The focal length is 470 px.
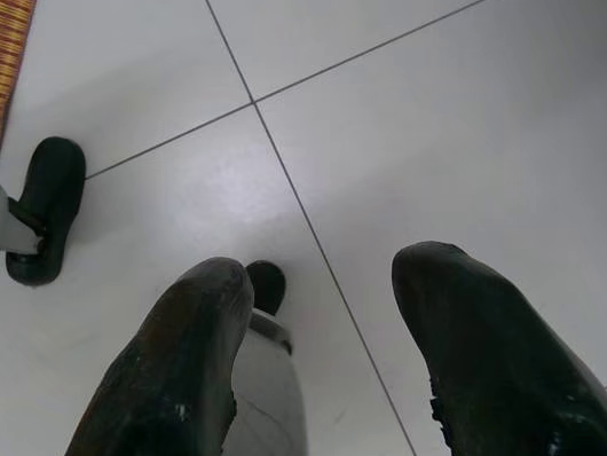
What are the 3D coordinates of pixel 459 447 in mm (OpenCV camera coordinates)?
(27, 38, 82)

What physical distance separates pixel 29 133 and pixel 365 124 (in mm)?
435

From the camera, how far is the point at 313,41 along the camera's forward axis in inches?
23.52

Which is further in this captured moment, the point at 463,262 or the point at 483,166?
the point at 483,166

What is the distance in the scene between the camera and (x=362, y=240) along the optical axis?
619mm

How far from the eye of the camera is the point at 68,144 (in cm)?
57.5

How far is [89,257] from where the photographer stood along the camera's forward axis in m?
0.602

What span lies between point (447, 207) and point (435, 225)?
27 mm

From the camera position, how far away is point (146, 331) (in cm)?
6.9

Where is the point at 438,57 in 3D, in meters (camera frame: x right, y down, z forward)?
(0.176, -0.223, 0.614)

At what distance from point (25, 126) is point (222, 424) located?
632mm

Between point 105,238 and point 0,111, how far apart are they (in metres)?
0.206

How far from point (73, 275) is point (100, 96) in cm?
23.5

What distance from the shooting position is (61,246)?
1.906ft

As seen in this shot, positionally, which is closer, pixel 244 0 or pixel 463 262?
pixel 463 262

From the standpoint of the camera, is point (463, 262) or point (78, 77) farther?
point (78, 77)

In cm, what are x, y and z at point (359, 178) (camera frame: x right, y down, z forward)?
(7.3, -6.5, 61.5)

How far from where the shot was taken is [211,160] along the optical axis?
1.972ft

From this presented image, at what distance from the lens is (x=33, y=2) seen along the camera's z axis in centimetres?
56.3

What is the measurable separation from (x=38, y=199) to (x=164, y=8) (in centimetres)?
28.7

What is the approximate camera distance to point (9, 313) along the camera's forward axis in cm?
59.4
